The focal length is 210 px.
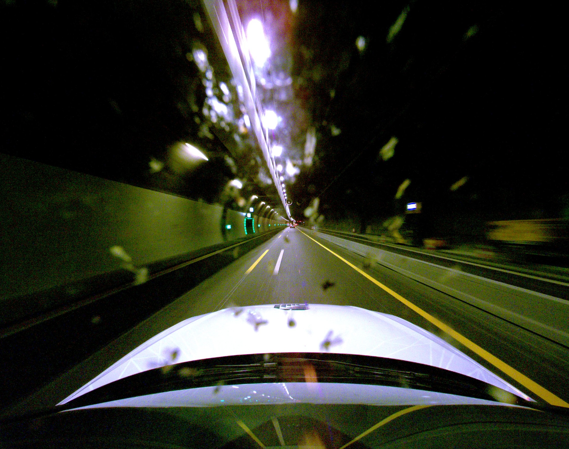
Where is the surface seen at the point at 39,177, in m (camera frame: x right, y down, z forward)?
(-5.90, -1.07, 5.04)

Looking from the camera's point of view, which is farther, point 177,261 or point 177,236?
point 177,236

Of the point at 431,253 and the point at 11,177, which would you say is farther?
the point at 431,253

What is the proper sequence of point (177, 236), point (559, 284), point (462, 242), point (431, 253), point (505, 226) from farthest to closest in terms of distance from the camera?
point (462, 242), point (177, 236), point (431, 253), point (505, 226), point (559, 284)

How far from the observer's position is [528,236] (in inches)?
300

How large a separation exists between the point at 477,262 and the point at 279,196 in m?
22.8

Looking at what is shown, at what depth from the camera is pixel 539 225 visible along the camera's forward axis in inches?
285

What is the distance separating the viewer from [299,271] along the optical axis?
6.72m

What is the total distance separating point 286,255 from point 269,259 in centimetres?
118

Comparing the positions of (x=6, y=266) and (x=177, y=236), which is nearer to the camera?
(x=6, y=266)

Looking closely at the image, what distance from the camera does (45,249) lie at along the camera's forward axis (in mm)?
5273

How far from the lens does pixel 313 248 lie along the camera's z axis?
42.1ft

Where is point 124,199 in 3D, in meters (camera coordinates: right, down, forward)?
(-5.95, -0.84, 7.70)

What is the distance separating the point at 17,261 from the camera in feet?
15.4

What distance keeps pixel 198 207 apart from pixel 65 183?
8.14 meters

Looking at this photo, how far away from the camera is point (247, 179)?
55.2 ft

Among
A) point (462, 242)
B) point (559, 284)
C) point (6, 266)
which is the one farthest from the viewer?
point (462, 242)

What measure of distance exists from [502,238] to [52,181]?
48.9 ft

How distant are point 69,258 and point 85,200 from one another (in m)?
1.67

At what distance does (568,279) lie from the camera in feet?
18.0

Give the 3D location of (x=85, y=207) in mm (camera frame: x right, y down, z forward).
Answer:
(-6001, -472, 6304)

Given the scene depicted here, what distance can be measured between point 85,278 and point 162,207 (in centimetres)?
460

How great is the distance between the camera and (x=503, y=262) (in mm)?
7882
